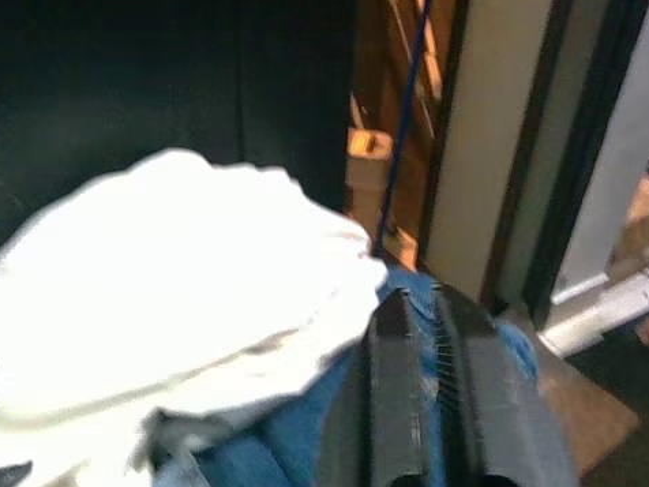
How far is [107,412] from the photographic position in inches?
8.22

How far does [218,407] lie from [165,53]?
21.1 centimetres

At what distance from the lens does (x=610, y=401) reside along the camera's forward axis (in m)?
0.982

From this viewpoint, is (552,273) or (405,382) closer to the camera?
(405,382)

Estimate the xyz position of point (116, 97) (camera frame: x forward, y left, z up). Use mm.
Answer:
(320, 118, 83)

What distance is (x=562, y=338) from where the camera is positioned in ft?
3.620

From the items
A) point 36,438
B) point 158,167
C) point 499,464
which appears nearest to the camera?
point 499,464

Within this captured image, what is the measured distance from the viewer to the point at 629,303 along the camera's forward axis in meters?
1.194

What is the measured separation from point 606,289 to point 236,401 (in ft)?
3.963

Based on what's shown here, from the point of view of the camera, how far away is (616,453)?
90.1 centimetres

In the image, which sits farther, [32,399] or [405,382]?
[32,399]

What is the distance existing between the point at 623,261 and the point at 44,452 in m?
1.268

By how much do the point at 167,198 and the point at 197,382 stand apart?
11.7cm

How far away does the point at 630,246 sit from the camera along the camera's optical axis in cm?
118.9

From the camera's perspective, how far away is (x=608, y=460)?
35.05 inches

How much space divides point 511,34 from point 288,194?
747mm

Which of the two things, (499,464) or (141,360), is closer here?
(499,464)

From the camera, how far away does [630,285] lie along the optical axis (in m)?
1.245

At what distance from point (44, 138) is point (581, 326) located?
1099 mm

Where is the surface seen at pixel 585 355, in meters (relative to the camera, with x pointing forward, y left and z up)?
(1.070, -0.521, -0.223)

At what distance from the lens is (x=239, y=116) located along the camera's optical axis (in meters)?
0.369

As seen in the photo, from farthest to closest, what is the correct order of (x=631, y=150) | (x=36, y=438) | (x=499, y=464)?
(x=631, y=150) > (x=36, y=438) > (x=499, y=464)

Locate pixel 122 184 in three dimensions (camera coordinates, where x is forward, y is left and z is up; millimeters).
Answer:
(304, 108, 32)
